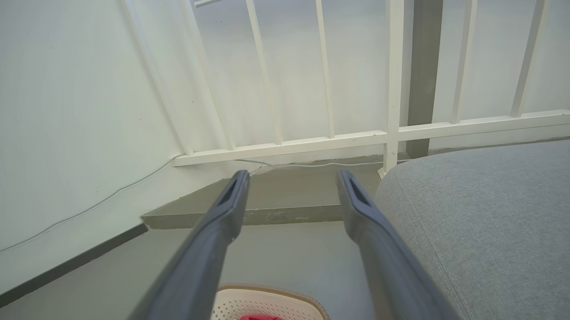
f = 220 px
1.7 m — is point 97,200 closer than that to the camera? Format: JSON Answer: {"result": true}
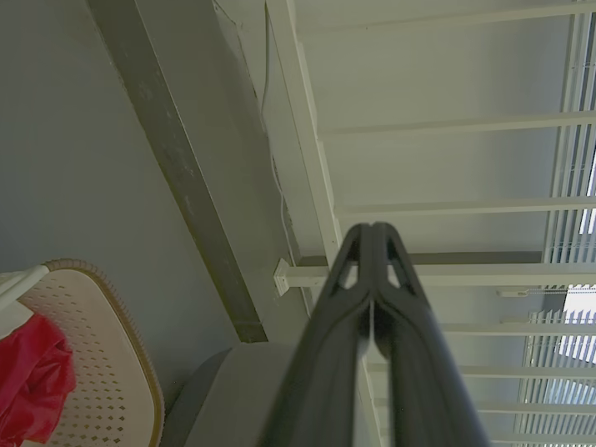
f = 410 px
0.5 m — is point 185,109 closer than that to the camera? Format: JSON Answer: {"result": false}
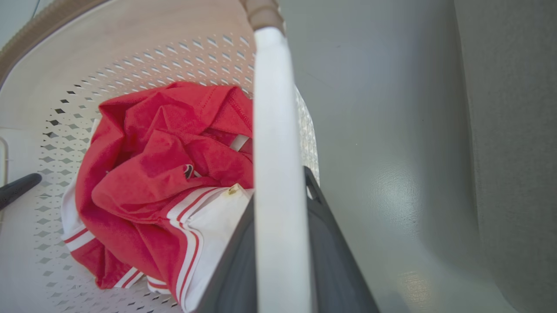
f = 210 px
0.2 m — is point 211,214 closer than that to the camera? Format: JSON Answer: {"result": true}
